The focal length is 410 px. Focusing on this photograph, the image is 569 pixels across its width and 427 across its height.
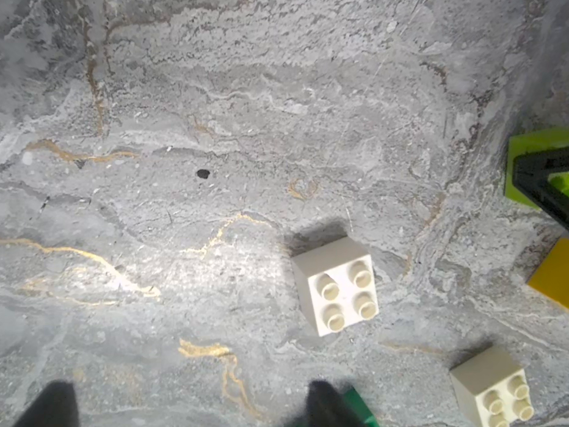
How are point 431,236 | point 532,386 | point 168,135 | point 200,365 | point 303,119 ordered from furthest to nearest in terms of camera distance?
1. point 532,386
2. point 431,236
3. point 200,365
4. point 303,119
5. point 168,135

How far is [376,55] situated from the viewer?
0.196 meters

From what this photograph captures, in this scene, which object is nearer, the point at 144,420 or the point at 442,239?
the point at 144,420

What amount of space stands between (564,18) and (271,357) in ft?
0.694

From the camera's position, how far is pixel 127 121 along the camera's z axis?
162 mm

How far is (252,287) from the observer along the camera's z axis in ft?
0.691

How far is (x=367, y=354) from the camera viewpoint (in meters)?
0.252

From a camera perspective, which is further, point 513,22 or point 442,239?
point 442,239

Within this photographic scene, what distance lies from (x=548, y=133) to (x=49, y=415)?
0.240m

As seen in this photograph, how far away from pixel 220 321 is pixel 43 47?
0.144 m

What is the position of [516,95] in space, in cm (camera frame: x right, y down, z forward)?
(11.0, -5.6, 23.0)

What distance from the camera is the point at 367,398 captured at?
26.3cm

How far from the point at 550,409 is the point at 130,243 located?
295 millimetres

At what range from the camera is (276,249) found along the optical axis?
8.23 inches

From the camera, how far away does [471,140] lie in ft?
0.753

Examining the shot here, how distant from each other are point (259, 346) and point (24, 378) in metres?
0.117

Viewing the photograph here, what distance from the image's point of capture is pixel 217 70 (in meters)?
0.170

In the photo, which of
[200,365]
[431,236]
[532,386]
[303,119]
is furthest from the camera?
[532,386]

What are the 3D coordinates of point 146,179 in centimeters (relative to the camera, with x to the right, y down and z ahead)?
(-6.2, -1.4, 17.3)

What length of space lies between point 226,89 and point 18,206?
0.332 feet

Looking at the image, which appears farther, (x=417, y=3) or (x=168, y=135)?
(x=417, y=3)

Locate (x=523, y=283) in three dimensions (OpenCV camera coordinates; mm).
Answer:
(131, 35, 276)

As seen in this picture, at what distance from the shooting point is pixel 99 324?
7.31 inches
